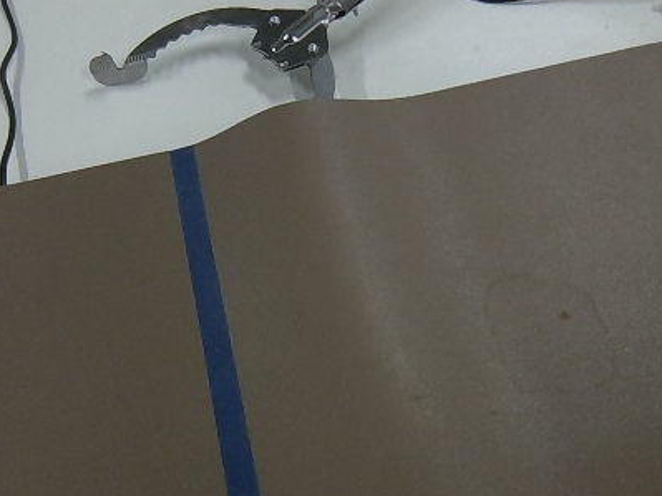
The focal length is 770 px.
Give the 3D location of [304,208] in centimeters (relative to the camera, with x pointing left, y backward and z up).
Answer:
(1.0, -30.2, 1.5)

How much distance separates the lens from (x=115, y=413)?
0.855 feet

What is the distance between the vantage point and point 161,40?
49.7 cm

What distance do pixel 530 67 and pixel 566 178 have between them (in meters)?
0.204

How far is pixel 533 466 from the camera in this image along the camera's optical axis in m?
0.239

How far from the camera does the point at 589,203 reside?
11.64 inches

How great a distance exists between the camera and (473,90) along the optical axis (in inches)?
13.06

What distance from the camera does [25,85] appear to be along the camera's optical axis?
507 millimetres

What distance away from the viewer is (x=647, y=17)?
50.4 centimetres

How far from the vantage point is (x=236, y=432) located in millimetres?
253

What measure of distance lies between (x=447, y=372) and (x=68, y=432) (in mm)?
129

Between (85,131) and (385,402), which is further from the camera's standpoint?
(85,131)

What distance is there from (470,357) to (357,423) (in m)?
0.046

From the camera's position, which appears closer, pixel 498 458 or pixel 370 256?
pixel 498 458

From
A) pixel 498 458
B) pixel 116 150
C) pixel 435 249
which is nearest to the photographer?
pixel 498 458

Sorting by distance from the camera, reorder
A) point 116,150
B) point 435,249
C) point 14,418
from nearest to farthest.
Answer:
1. point 14,418
2. point 435,249
3. point 116,150

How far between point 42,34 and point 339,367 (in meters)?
0.382

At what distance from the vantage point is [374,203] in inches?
11.89

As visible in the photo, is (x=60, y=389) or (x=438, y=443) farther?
(x=60, y=389)

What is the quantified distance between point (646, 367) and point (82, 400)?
19.2 centimetres

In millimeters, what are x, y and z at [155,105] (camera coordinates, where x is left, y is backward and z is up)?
(109, -489, 88)

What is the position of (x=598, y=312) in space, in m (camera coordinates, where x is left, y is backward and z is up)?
(-0.094, -0.269, -0.023)

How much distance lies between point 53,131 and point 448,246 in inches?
11.65
